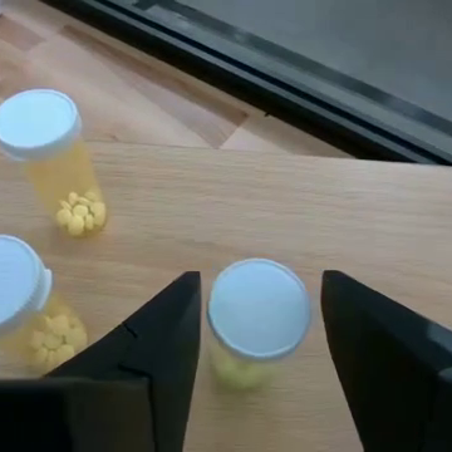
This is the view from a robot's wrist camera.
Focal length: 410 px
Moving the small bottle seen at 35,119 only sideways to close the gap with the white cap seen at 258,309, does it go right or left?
right
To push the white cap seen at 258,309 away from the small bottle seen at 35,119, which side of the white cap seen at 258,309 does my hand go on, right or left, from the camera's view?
left
